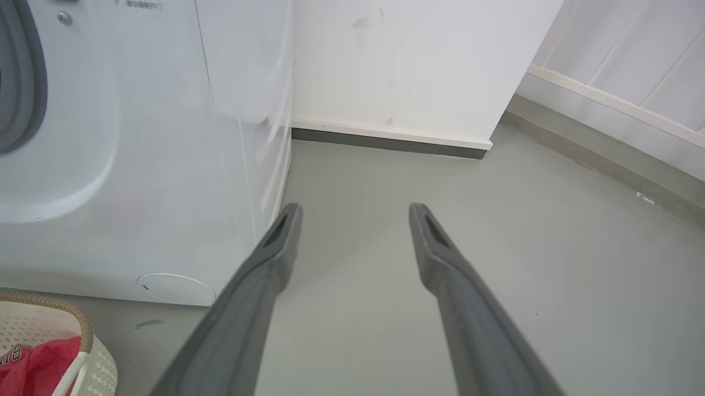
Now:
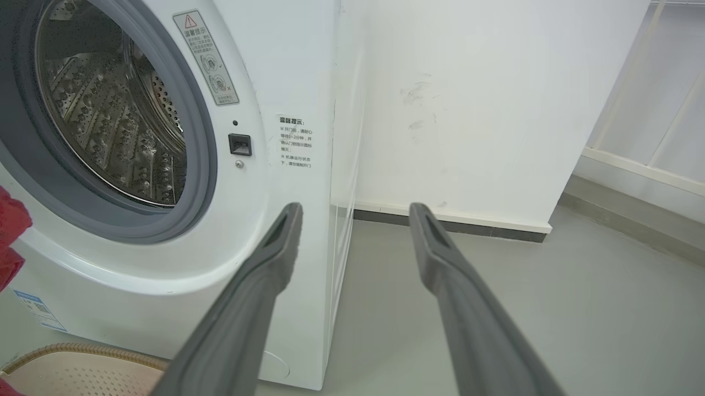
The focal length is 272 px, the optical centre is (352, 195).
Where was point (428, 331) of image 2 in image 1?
[368, 246]
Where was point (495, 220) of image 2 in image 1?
[440, 137]
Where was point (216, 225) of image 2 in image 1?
[66, 124]
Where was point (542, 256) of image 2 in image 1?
[482, 174]
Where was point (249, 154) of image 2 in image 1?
[75, 1]
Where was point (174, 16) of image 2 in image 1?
out of view
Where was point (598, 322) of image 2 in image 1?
[524, 229]
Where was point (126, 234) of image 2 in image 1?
out of view
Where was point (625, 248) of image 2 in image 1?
[555, 164]
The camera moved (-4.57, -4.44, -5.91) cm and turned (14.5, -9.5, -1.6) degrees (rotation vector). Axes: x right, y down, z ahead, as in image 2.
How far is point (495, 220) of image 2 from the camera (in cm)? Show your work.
In image 1: (440, 137)
Lens distortion: small
Corrected for the turn = (440, 137) rotated by (-14.5, 9.5, 1.6) degrees = (492, 208)
Disparity in y = 208 - 220 = -12 px
Pixels from centre = 208 - 195 = 13 px
Depth = (focal length · move down - pixels from centre · move ahead) / disparity = (272 · (-4.44) - 13 · (-5.91)) / (-12) = (-1207.68 - (-76.83)) / (-12) = -1130.85 / (-12) = 94.2 cm
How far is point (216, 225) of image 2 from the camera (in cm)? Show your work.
In image 1: (66, 124)
Lens distortion: too large to triangulate
Depth by eye ≈ 34.7 cm
